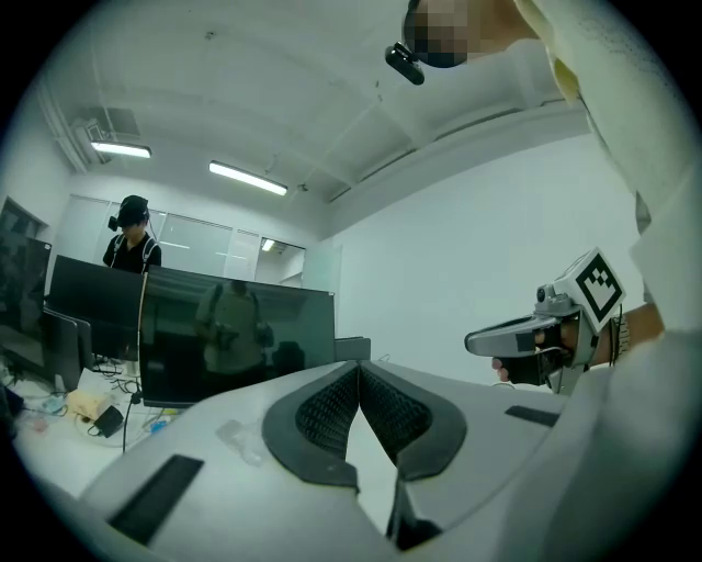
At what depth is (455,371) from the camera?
1.194 m

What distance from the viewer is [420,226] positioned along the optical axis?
1.719m

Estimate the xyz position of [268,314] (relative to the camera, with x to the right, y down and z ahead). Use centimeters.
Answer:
(-26.3, 10.6, 46.9)

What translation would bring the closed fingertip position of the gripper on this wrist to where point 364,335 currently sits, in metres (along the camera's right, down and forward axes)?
(0.127, 0.652, 1.930)

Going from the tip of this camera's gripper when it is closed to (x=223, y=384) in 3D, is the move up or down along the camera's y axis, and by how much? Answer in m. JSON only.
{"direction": "down", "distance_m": 0.228}

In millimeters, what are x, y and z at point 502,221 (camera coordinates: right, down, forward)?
(1263, -501, 1082)

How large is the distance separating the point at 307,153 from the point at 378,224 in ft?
5.388

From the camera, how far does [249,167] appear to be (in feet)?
7.561

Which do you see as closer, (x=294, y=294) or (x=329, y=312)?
(x=294, y=294)

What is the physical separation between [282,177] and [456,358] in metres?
3.831

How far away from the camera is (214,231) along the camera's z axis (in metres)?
2.105

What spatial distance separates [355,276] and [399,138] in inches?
87.66

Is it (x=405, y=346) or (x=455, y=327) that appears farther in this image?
(x=405, y=346)

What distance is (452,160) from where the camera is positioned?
1614mm

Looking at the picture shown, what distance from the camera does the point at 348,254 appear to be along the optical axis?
8.548 feet

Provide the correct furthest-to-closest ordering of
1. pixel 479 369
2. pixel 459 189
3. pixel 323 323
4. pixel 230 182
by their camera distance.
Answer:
pixel 230 182, pixel 459 189, pixel 479 369, pixel 323 323

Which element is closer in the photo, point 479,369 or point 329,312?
point 329,312

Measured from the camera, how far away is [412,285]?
167.4 centimetres

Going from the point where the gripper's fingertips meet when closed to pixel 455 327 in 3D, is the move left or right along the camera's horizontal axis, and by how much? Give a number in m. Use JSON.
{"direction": "right", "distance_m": 0.874}

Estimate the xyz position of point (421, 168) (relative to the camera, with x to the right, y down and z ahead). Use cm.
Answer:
(94.3, -155.8, 196.1)

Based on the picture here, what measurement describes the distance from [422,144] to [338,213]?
205.8cm

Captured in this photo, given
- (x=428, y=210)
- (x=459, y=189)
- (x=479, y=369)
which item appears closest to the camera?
(x=479, y=369)

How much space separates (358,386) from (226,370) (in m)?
0.462

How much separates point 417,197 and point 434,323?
145.5cm

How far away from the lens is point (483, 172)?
1225 millimetres

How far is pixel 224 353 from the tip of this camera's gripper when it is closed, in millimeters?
459

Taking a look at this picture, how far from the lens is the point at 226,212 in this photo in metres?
2.229
